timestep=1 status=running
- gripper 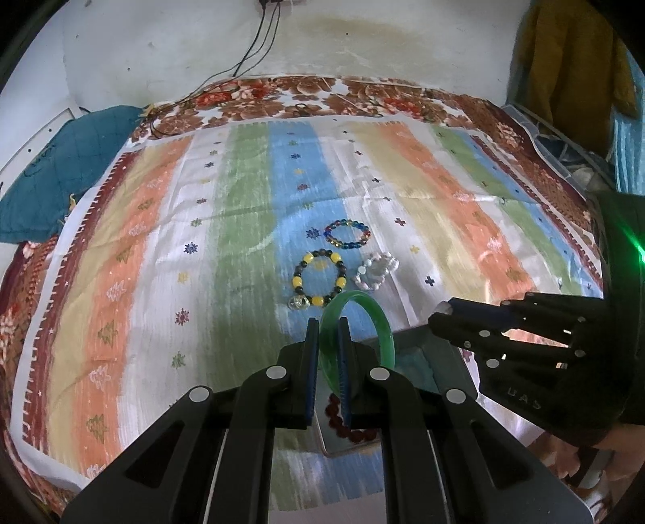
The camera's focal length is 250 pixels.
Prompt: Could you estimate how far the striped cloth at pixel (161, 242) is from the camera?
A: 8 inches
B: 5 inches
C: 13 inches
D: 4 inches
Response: C: 13 inches

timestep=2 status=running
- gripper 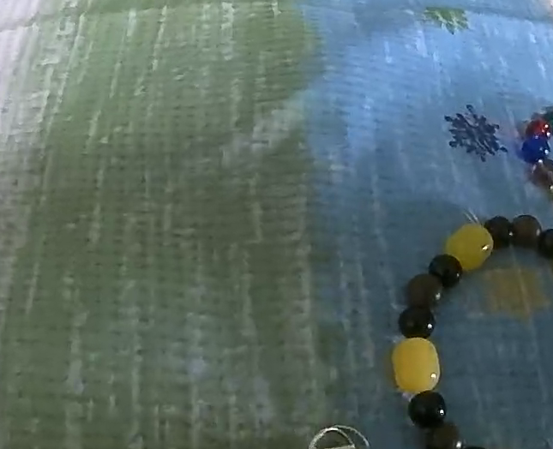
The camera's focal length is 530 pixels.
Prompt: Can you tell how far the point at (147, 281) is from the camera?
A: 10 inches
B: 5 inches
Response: B: 5 inches

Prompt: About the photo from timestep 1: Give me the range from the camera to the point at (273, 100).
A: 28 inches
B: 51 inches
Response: A: 28 inches

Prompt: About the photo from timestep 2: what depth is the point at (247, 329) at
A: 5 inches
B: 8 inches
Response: A: 5 inches

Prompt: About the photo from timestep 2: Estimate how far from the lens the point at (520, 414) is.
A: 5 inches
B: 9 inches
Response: A: 5 inches

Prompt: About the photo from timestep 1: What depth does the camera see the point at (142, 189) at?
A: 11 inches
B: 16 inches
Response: B: 16 inches

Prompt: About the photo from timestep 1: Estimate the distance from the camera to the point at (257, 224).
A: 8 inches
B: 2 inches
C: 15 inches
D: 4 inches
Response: C: 15 inches

